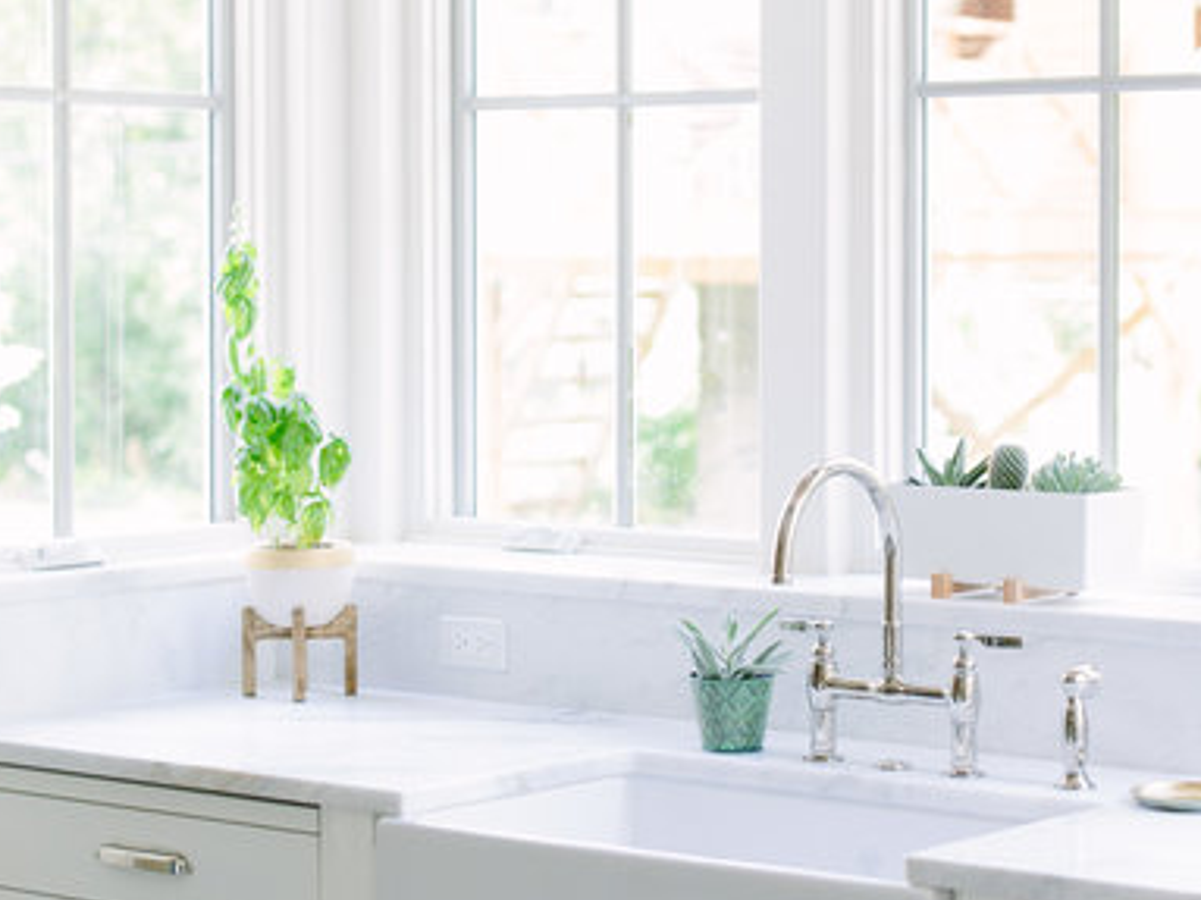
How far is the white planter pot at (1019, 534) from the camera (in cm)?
351.8
